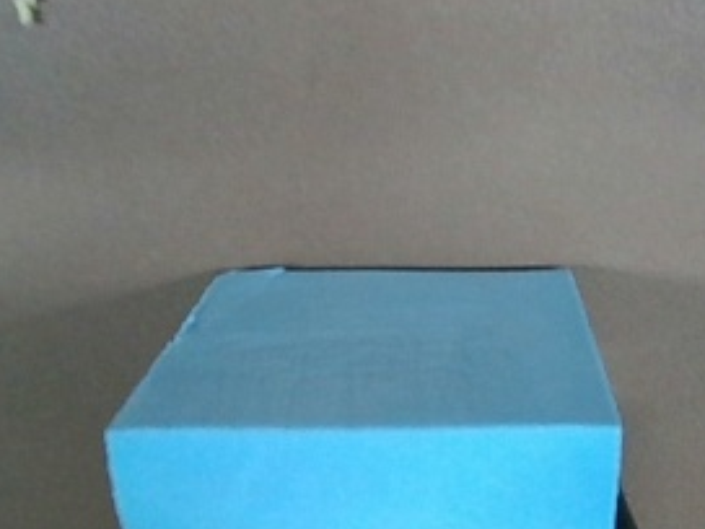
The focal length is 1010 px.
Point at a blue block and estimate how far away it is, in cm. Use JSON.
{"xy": [361, 460], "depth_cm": 12.0}
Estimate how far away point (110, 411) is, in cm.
17.8
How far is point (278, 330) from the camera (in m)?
0.147
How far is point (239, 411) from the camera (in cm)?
12.3
